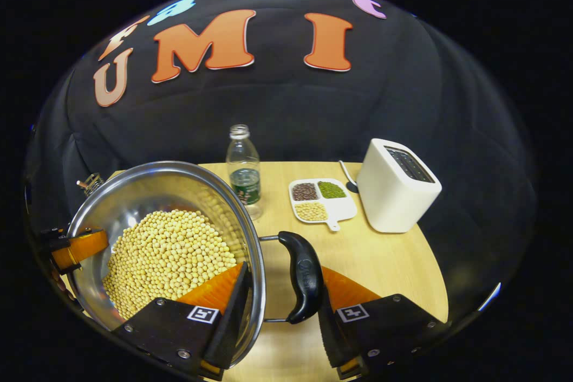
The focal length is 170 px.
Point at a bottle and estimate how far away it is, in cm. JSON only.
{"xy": [242, 153], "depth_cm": 26.9}
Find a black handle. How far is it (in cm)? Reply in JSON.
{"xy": [304, 267], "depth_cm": 10.9}
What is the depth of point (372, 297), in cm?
7.0
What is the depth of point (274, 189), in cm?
46.0
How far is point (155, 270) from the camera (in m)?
0.141
